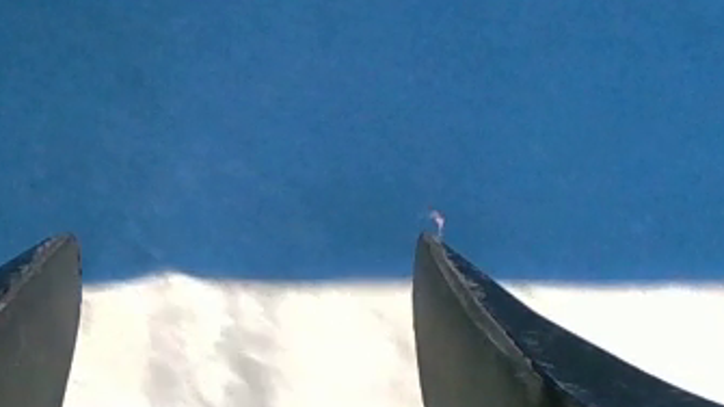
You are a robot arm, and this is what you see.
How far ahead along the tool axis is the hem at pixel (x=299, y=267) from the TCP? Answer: 4.3 centimeters or so.
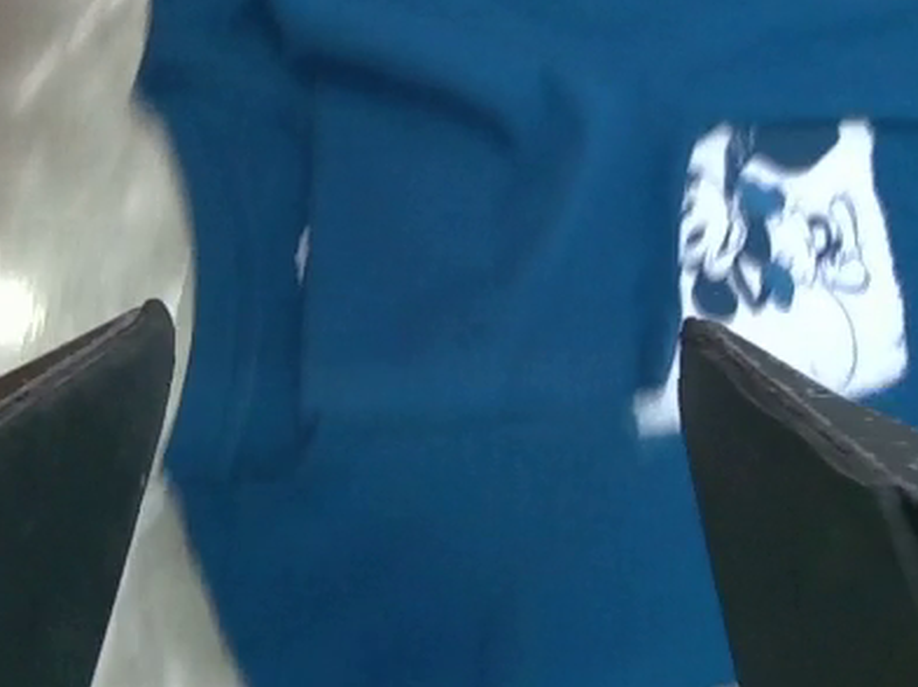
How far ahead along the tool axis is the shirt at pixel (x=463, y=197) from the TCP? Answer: 16.3 centimeters or so.
